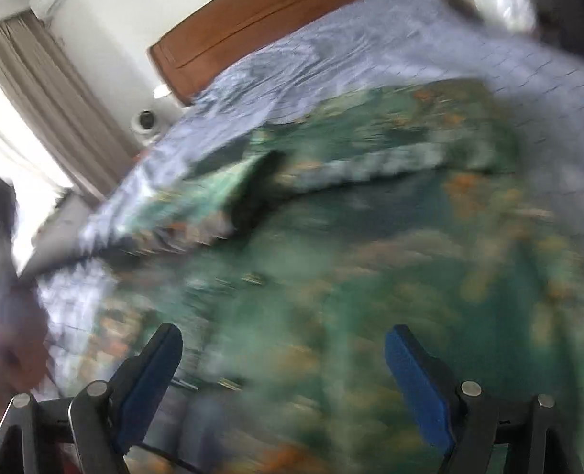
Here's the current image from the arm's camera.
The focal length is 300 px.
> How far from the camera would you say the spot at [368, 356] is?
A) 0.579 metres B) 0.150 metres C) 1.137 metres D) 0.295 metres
B)
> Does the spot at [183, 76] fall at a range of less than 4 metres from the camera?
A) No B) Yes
B)
